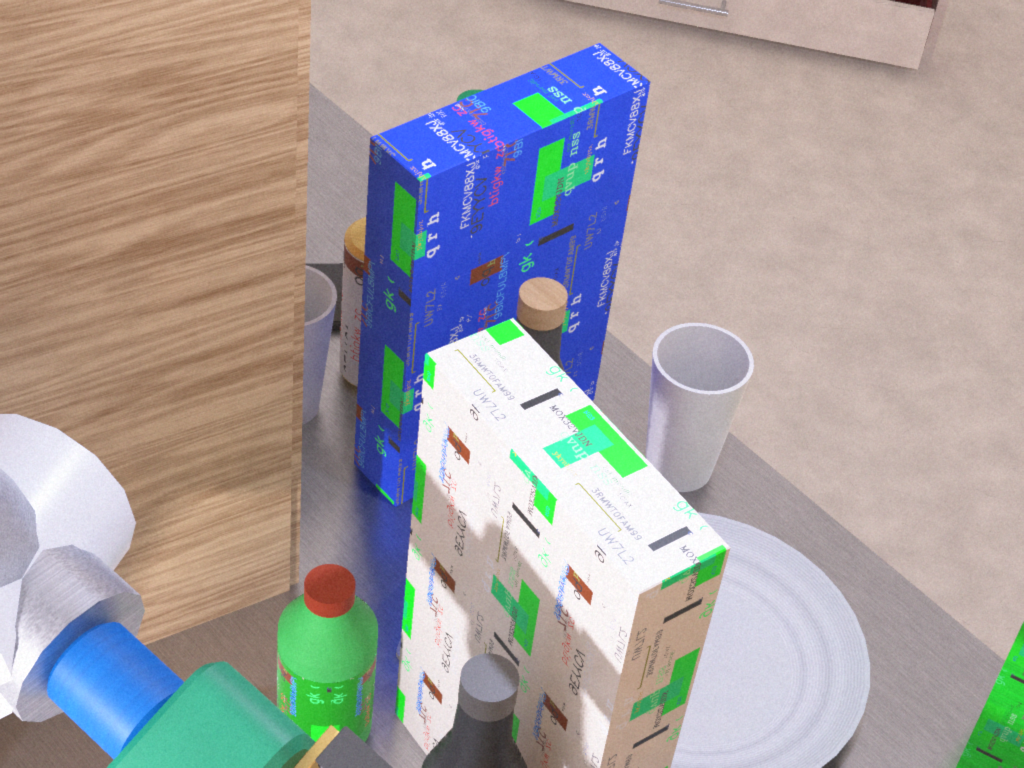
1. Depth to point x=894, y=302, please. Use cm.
approx. 266.7 centimeters
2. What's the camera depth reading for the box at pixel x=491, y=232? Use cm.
approx. 119.9 centimeters
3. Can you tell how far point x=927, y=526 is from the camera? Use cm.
approx. 237.0 centimeters
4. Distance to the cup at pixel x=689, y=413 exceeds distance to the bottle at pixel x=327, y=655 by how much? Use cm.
approx. 19.1 centimeters
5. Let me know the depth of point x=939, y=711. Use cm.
approx. 124.6 centimeters
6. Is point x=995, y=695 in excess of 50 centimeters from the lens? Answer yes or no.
yes
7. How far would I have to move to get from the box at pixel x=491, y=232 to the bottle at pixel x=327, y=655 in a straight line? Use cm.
approx. 28.9 centimeters
